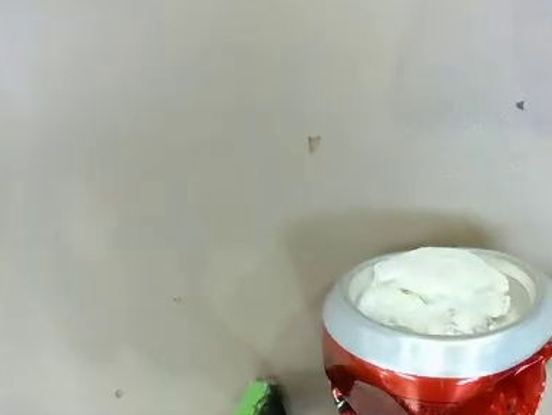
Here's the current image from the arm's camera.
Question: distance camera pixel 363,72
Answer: I'd say 11.6 cm.

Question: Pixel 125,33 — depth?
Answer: That's 11.5 cm.

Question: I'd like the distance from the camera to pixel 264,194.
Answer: The depth is 12.7 cm.

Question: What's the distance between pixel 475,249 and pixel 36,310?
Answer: They're about 12.5 cm apart.

